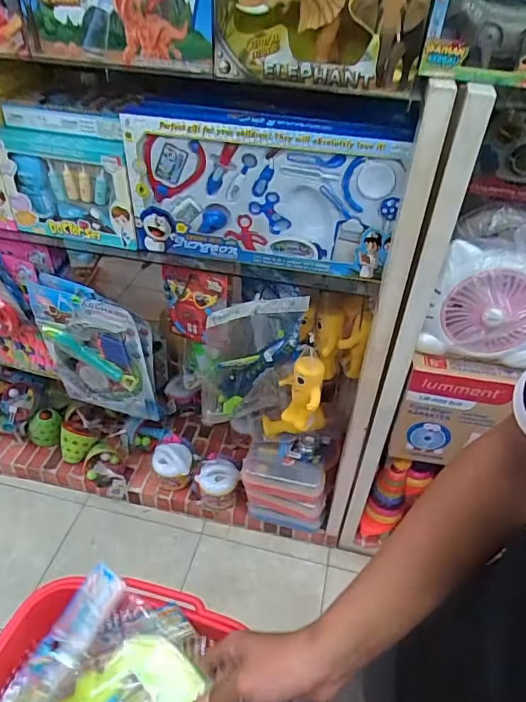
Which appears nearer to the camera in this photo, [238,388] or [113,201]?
[113,201]

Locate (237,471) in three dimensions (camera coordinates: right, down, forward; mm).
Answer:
(-77, 358, 1499)

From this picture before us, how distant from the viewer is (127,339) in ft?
3.85

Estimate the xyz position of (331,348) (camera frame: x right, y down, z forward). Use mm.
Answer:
(167, -6, 1229)

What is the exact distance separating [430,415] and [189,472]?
75.1 centimetres

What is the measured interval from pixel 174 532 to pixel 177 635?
1.01 m

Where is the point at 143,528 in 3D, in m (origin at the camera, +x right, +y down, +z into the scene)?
(-0.362, 0.538, 1.526)

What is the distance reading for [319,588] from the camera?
1.44 m

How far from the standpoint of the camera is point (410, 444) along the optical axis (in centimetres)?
115.0

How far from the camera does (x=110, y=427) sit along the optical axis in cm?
167.7

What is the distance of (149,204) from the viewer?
3.194ft

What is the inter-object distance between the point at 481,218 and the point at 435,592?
793 millimetres

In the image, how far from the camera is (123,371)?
4.066ft

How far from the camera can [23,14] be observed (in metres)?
0.81

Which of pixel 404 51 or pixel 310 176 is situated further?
pixel 310 176

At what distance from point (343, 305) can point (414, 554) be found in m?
0.78

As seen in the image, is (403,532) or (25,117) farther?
(25,117)

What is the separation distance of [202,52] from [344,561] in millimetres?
1327

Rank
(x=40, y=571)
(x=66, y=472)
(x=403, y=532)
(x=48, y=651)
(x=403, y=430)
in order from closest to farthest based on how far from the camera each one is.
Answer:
(x=403, y=532) < (x=48, y=651) < (x=403, y=430) < (x=40, y=571) < (x=66, y=472)

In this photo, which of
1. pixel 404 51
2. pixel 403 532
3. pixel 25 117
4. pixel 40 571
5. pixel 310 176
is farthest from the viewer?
pixel 40 571

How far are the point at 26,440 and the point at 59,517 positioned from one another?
0.28m

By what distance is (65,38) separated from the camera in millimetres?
813

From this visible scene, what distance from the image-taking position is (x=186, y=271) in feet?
3.73
